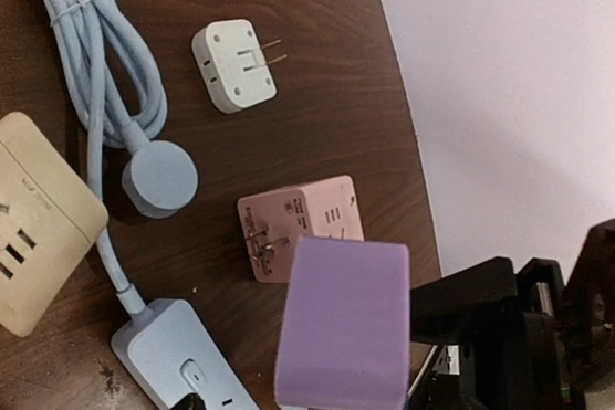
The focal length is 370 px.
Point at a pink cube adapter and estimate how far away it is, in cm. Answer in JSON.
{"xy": [300, 224], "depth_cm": 22.3}
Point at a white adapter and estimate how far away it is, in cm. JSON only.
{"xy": [233, 64], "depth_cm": 23.2}
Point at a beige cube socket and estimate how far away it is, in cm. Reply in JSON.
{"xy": [18, 235], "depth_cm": 9.0}
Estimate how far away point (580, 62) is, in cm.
44.1
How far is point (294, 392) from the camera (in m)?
0.084
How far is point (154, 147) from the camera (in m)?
0.165
